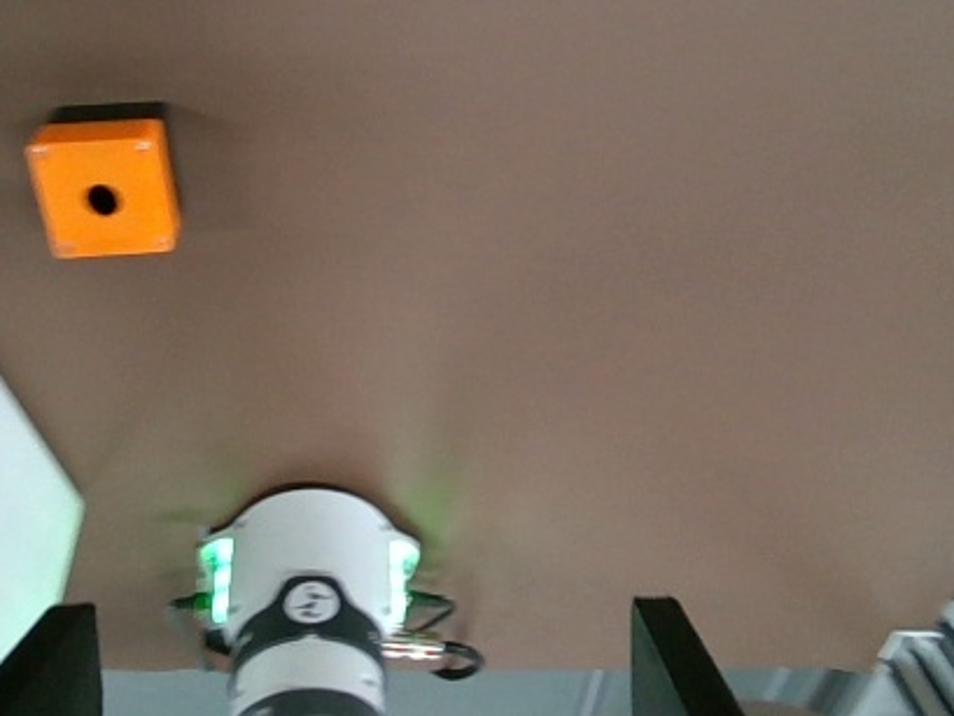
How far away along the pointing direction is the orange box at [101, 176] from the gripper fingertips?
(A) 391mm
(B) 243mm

(A)

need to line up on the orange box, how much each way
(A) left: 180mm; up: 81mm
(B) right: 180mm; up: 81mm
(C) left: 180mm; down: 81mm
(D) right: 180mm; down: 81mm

(A)

